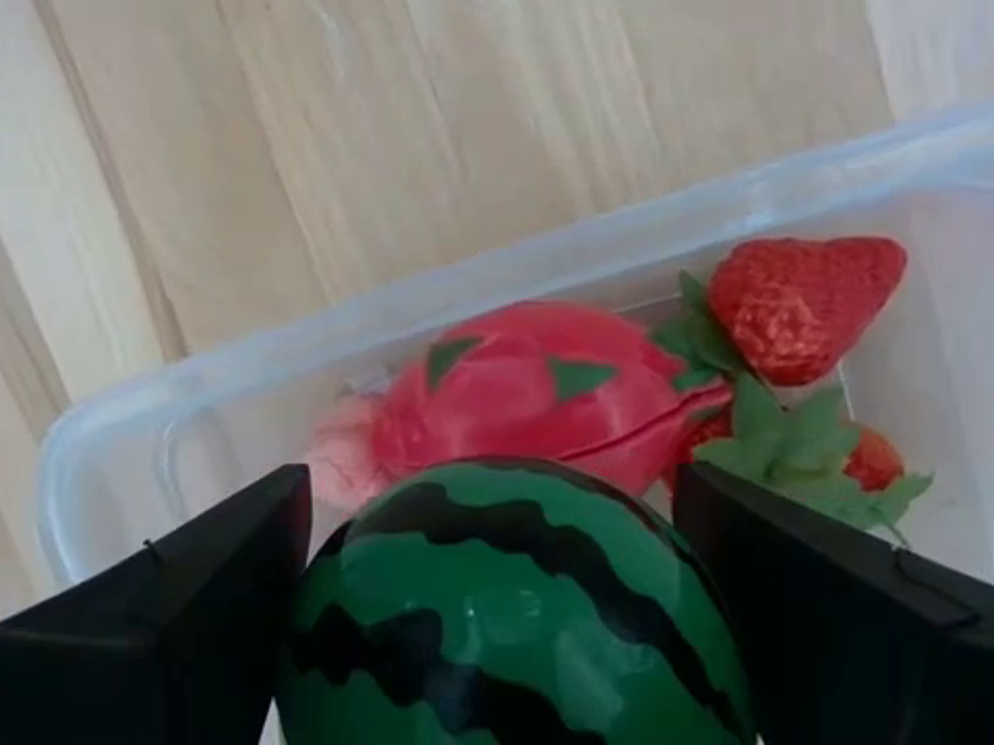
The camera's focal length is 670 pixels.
If someone looked at this image through the back of the sheet, on which side of the strawberry at column 808, row 305 would they see the green striped watermelon ball at column 518, row 601, right or left? right
Measuring how far the strawberry at column 808, row 305 is from the green striped watermelon ball at column 518, row 601, with the tape's end hooked on the strawberry at column 808, row 305, which way does the tape run across the photo: left or right? left
Turn the image a quarter turn counterclockwise. Which of the green striped watermelon ball at column 518, row 601 or the strawberry at column 808, row 305 would then be further left? the strawberry
Is `depth(the green striped watermelon ball at column 518, row 601) - depth(the strawberry at column 808, row 305)` negative or positive? negative
If you crop this photo from the bottom edge upward, is the green striped watermelon ball at column 518, row 601 the last of the two to be cut away, compared with the strawberry at column 808, row 305? no
